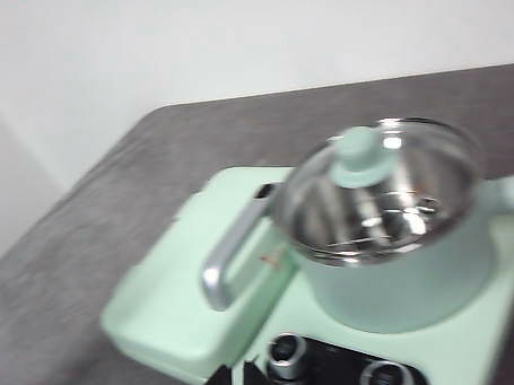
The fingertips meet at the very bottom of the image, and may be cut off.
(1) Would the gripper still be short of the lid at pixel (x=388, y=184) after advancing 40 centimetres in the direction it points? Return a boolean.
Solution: false
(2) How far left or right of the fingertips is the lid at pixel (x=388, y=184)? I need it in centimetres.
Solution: right by 11.3
